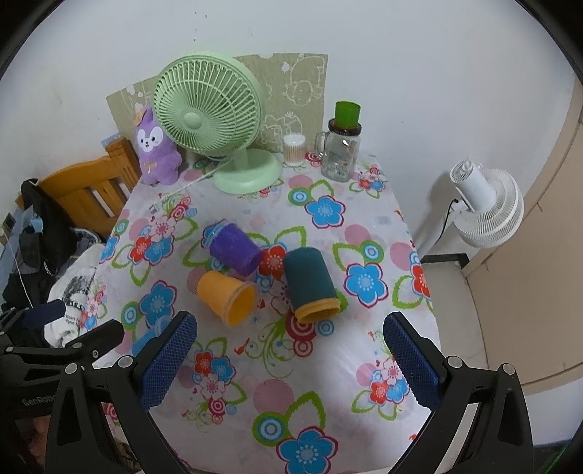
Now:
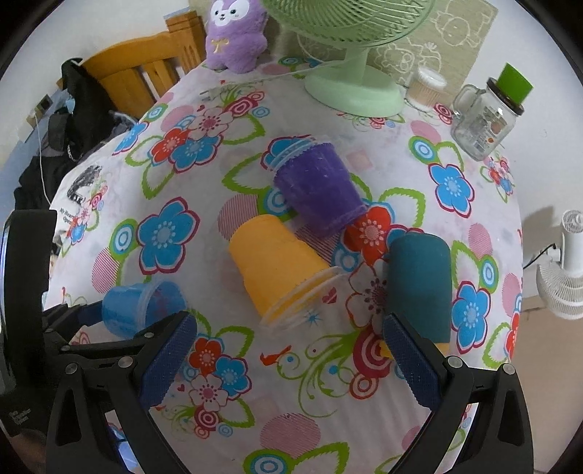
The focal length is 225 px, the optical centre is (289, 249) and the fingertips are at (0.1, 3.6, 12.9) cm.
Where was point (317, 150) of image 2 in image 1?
[225, 229]
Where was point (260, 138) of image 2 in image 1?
[196, 230]
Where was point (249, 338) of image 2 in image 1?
[225, 342]
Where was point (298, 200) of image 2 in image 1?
[223, 258]
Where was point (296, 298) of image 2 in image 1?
[242, 311]
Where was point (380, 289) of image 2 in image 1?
[288, 290]
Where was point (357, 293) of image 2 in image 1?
[276, 296]
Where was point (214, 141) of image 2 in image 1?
[169, 240]
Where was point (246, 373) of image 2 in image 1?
[230, 363]
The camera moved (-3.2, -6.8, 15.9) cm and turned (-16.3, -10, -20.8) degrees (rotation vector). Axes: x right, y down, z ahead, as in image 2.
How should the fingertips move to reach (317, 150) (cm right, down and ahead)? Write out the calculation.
Same point in image 1: (225, 229)
Lens distortion: too large to triangulate
Estimated depth ≈ 17.7 cm
Right of the camera ≈ 2.4 cm
Down from the camera ≈ -8.4 cm
From the fingertips = (right, down, depth) - fingertips = (2.4, -8.4, 17.7) - (0.1, 3.6, 12.9) = (2.3, -12.0, 4.8) cm
Is that point where the fingertips would close? no
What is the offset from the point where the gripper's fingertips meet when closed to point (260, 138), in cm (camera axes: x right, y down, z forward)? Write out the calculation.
Same point in image 1: (196, 230)
Lens distortion: small
Without the rotation = (196, 230) rotated by (16.3, 10, 20.8) degrees = (258, 139)
Parallax in x = 258 - 260 = -2 px, too small to triangulate
Estimated depth ≈ 26.6 cm
Right of the camera ≈ -3.8 cm
Down from the camera ≈ -14.5 cm
From the fingertips = (right, down, depth) - fingertips = (-3.8, -14.5, 26.6) - (0.1, 3.6, 12.9) = (-3.9, -18.1, 13.7) cm
Is that point where the fingertips would close? no
